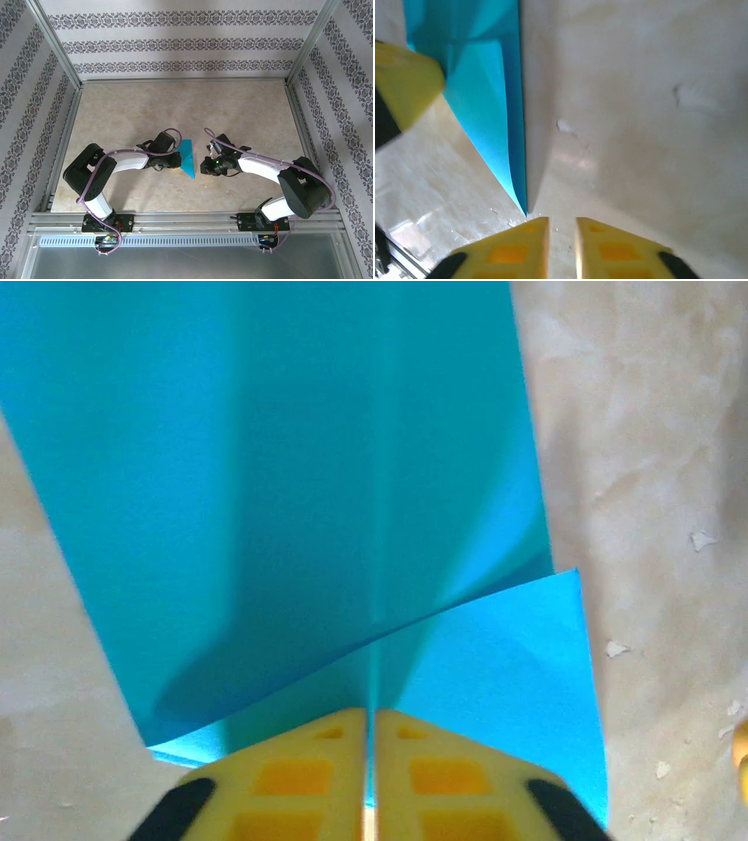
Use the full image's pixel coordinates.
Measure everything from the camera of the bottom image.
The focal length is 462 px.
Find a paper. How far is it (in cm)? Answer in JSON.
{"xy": [292, 454], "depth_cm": 8.4}
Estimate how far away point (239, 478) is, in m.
0.080
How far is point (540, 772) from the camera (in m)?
0.067
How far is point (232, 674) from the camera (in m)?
0.083
